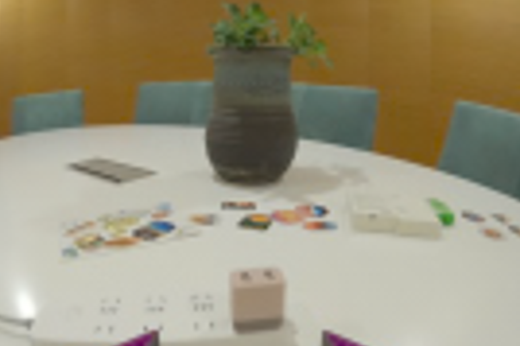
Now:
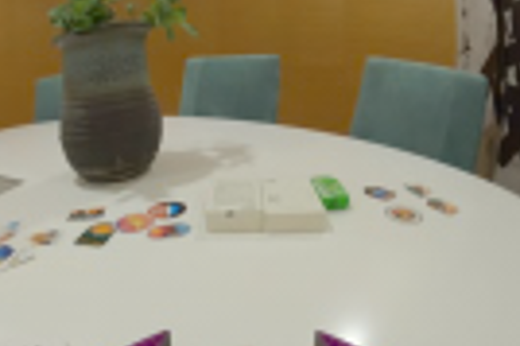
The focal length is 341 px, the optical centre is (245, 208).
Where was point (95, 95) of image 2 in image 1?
[250, 106]
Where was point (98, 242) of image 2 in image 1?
[261, 228]
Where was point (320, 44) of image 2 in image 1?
[407, 82]
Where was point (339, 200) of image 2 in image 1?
[448, 217]
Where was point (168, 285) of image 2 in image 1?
[333, 263]
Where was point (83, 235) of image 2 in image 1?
[243, 221]
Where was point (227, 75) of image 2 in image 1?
[328, 104]
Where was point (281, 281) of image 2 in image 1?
[416, 267]
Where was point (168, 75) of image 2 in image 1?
hidden
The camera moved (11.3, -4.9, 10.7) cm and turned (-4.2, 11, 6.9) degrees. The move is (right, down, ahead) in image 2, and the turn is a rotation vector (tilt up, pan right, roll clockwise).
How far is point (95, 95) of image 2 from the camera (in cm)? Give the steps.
In image 1: (250, 106)
Lens distortion: too large to triangulate
Depth by eye ≈ 50.6 cm
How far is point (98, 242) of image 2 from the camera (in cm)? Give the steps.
In image 1: (261, 228)
Lens distortion: too large to triangulate
Depth by eye ≈ 40.5 cm
